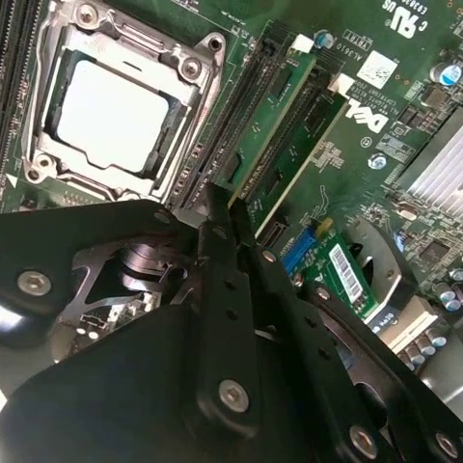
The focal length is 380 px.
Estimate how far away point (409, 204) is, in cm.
18.8
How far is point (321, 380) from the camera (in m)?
0.077
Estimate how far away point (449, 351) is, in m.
0.235
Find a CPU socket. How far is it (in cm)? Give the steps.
Pixel: (124, 95)
Opposite edges: (97, 197), (139, 22)
Apparent span = √((139 - 97)² + (197 - 22)²) = 180 px
Physical span ≈ 8.4 cm
Distance from the camera = focal length × physical span / apparent span = 380 × 8.4 / 180 = 17.7 cm
